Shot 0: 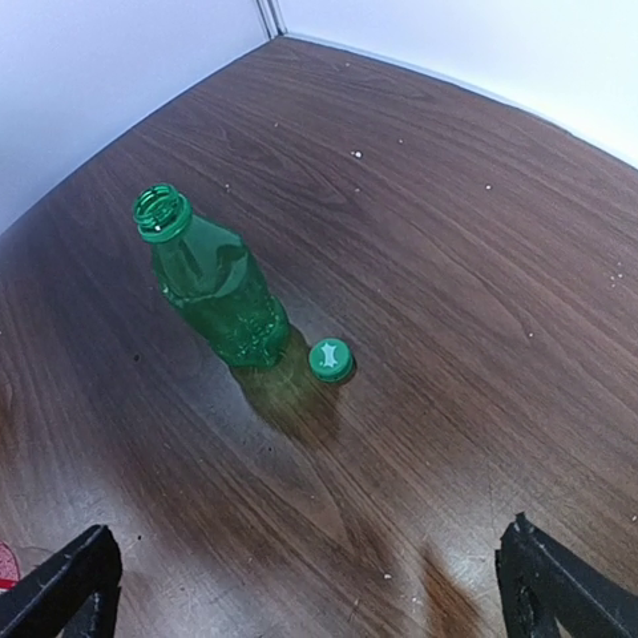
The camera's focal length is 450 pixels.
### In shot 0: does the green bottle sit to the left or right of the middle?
Left.

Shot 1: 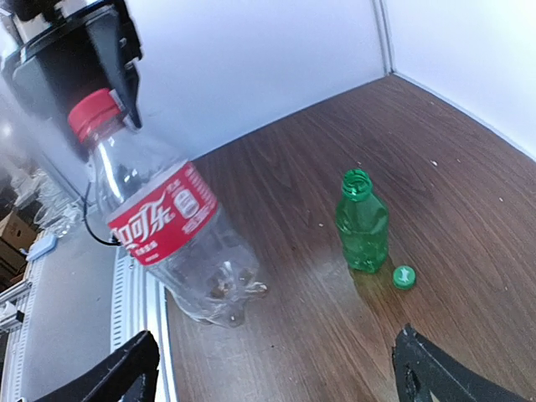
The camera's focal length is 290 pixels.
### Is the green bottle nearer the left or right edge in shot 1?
Right.

